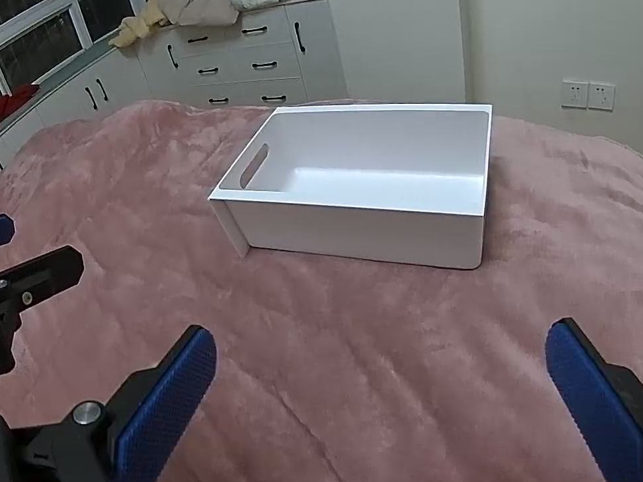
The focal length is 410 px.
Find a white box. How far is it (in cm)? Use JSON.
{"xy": [347, 180], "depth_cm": 55.9}
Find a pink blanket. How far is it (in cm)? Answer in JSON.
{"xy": [383, 439], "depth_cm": 29.4}
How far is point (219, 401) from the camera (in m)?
0.34
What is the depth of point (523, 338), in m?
0.33
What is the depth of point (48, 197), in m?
0.60
